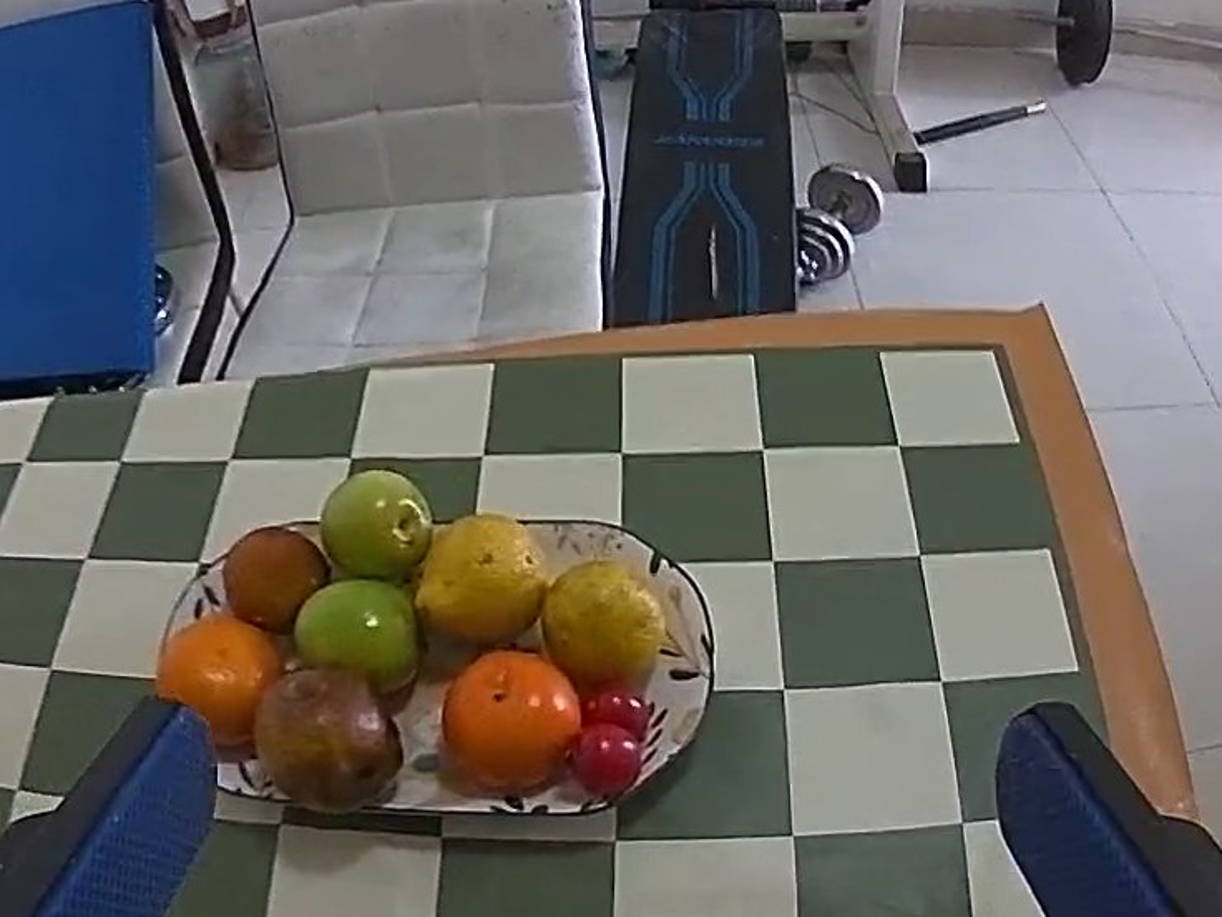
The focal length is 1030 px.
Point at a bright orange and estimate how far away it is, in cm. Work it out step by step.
Pixel: (512, 716)
Endpoints: (511, 650), (511, 793)
Apparent span = 793 - 650 = 143 px
True span ≈ 6.4 cm
Depth = focal length * true span / apparent span = 1030 * 6.4 / 143 = 46.1 cm
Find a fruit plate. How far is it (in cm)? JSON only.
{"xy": [678, 686], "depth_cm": 47.0}
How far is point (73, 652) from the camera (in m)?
0.519
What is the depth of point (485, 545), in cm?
47.3
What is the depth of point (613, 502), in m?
0.566
